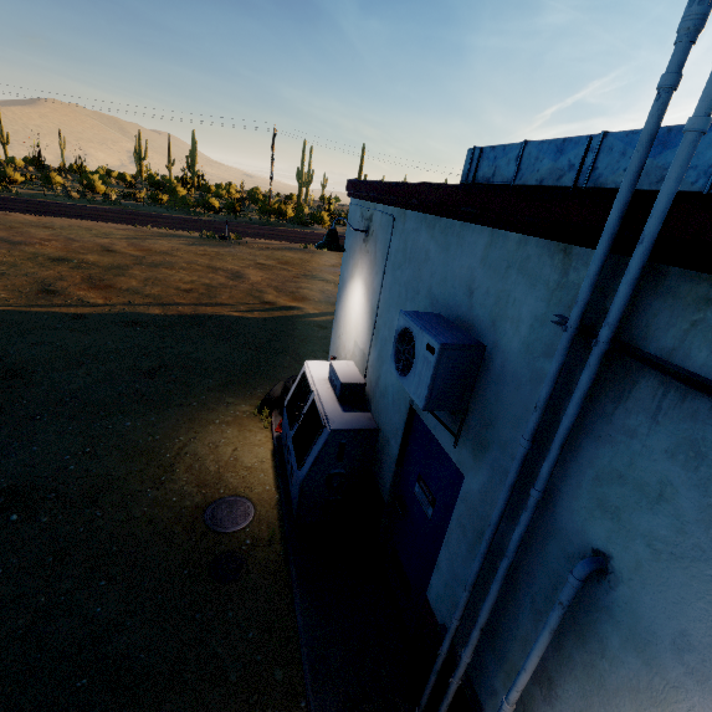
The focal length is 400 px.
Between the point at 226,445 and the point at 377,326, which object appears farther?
the point at 226,445

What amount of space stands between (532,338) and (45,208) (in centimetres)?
3502

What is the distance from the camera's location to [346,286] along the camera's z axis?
22.0 ft

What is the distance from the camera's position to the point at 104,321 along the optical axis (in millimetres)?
11386

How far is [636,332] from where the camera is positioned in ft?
6.10

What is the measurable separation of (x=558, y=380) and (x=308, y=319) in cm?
1215

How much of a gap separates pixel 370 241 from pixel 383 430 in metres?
2.60

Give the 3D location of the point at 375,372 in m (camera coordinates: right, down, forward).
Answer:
(0.26, 0.21, 5.14)

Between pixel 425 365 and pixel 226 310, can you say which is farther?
pixel 226 310

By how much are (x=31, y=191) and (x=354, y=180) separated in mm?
42166

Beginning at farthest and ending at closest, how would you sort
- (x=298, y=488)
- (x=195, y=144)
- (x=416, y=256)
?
(x=195, y=144) → (x=298, y=488) → (x=416, y=256)

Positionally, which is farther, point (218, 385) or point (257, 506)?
point (218, 385)

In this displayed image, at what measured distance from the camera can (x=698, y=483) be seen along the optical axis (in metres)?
1.58

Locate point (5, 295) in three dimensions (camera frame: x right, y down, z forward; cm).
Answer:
(-1091, -188, 1226)

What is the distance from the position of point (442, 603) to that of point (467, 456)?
1342mm

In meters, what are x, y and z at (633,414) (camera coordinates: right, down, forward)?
(1.28, 0.27, 1.85)

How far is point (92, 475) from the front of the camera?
5.74 m

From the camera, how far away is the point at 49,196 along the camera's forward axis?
33.4 metres

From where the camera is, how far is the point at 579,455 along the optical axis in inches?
83.2

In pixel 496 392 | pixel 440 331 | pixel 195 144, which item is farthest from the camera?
pixel 195 144

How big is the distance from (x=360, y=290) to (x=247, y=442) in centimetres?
328

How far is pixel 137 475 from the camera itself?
586 cm

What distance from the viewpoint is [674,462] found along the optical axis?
5.48 feet
